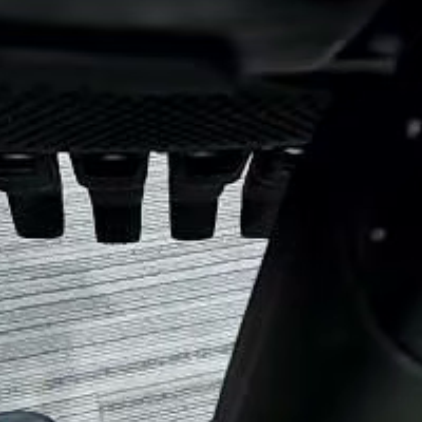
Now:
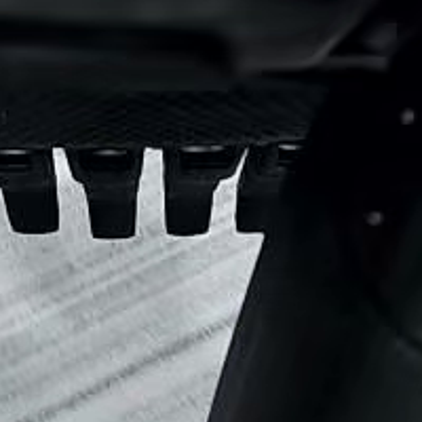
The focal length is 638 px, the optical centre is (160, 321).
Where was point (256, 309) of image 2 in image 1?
on the gripper
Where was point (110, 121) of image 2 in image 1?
on the gripper
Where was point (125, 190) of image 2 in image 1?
on the gripper
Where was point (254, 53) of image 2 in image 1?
on the gripper
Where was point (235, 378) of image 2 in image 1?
on the gripper
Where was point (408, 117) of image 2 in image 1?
on the gripper
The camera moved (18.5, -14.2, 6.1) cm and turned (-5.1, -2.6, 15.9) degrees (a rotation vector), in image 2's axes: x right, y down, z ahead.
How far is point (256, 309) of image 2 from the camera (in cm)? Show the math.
Match in image 1: it moves with the camera, so can't triangulate
Depth ≈ 6.8 cm
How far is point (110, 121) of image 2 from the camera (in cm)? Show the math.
Match in image 1: it moves with the camera, so can't triangulate
Depth ≈ 8.1 cm
